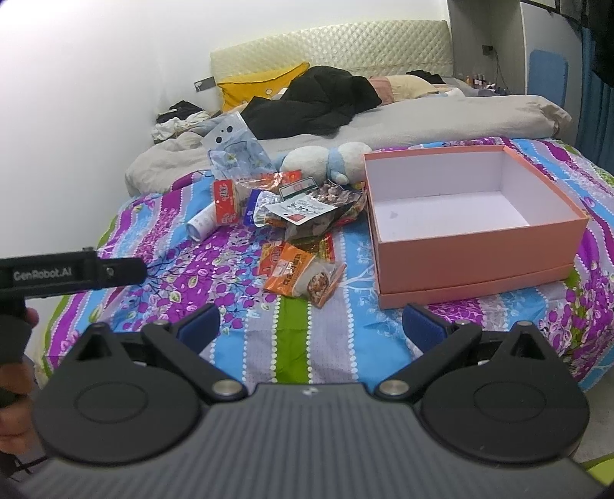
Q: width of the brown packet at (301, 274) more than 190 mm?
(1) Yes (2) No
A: (2)
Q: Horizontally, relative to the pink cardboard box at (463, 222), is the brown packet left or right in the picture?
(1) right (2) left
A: (2)
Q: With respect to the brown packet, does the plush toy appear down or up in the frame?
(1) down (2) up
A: (2)
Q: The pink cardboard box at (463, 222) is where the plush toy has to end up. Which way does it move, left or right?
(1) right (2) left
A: (1)
